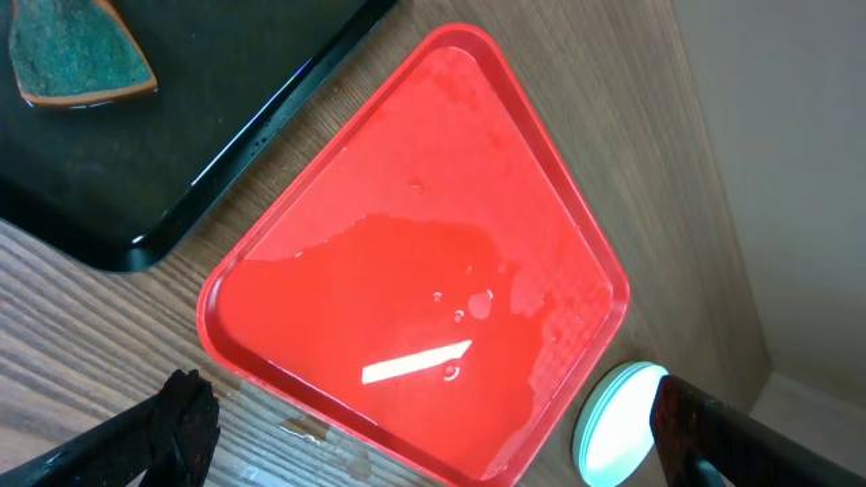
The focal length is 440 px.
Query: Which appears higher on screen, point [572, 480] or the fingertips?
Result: the fingertips
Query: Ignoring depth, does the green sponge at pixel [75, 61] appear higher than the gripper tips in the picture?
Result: yes
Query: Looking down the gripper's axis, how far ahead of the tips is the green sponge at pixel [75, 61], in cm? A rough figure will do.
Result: 14 centimetres
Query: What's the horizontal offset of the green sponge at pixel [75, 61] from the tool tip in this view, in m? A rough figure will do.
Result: left 0.16 metres
